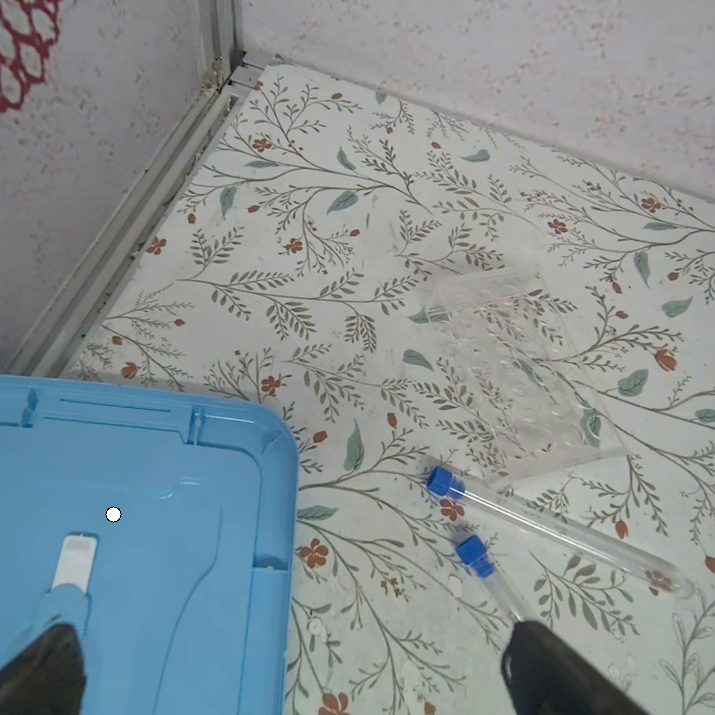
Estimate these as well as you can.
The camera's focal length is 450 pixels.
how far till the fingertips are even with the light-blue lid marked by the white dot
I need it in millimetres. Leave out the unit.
148
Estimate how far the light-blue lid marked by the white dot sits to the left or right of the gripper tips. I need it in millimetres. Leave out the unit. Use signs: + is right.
-108
